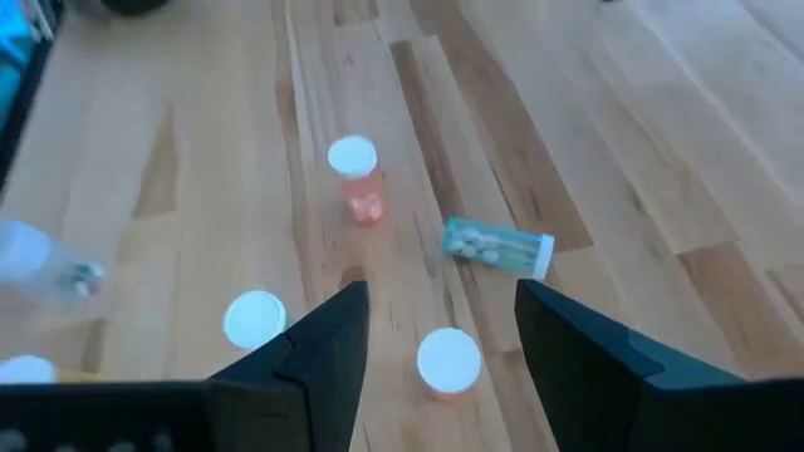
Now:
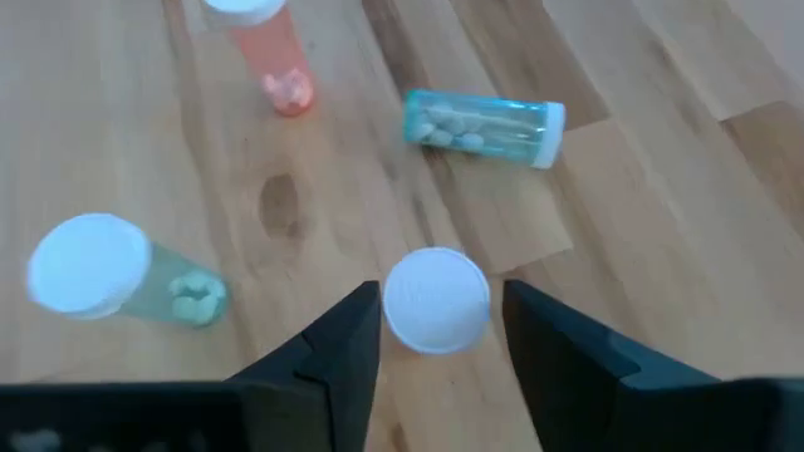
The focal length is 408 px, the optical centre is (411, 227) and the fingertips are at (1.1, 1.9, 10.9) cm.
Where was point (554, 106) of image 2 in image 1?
[547, 237]
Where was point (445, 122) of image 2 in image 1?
[472, 241]
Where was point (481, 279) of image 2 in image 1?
[479, 355]
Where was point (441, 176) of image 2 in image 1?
[466, 278]
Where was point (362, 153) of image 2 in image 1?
[413, 257]
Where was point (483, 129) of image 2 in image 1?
[498, 248]
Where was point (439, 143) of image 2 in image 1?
[466, 255]
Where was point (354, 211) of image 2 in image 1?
[404, 298]
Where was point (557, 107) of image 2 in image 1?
[549, 238]
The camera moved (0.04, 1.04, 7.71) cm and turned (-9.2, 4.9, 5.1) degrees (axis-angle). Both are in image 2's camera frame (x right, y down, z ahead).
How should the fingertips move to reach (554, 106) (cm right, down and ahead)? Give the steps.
Same point in image 1: (547, 237)
Lens distortion: small
Corrected for the turn = (547, 237) rotated by (9.2, -4.9, -5.1) degrees = (508, 161)
Disparity in y = 161 - 106 = 55 px
Pixels from centre = 161 - 227 = -66 px
Depth = (focal length * move down - pixels from centre * move ahead) / disparity = (408 * 1.04 - (-66) * 7.71) / 55 = (424.32 - (-508.86)) / 55 = 933.18 / 55 = 17.0 cm
Right of the camera = (x - centre x) * depth / focal length = (554 - 411) * 17.0 / 408 = 6.0 cm
Down from the camera = (y - centre y) * depth / focal length = (106 - 227) * 17.0 / 408 = -5.0 cm
Offset = (right, down, depth) - fingertips = (6.0, -5.0, 17.0) - (1.1, 1.9, 10.9) = (4.9, -6.9, 6.1) cm
Would closing now pinch that exact spot? no
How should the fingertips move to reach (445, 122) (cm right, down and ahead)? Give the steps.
Same point in image 1: (472, 241)
Lens distortion: small
Corrected for the turn = (472, 241) rotated by (9.2, -4.9, -5.1) degrees = (435, 171)
Disparity in y = 171 - 122 = 49 px
Pixels from centre = 171 - 227 = -56 px
Depth = (focal length * move down - pixels from centre * move ahead) / disparity = (408 * 1.04 - (-56) * 7.71) / 49 = (424.32 - (-431.76)) / 49 = 856.08 / 49 = 17.5 cm
Right of the camera = (x - centre x) * depth / focal length = (445 - 411) * 17.5 / 408 = 1.5 cm
Down from the camera = (y - centre y) * depth / focal length = (122 - 227) * 17.5 / 408 = -4.5 cm
Offset = (right, down, depth) - fingertips = (1.5, -4.5, 17.5) - (1.1, 1.9, 10.9) = (0.4, -6.4, 6.6) cm
Would closing now pinch that exact spot? no
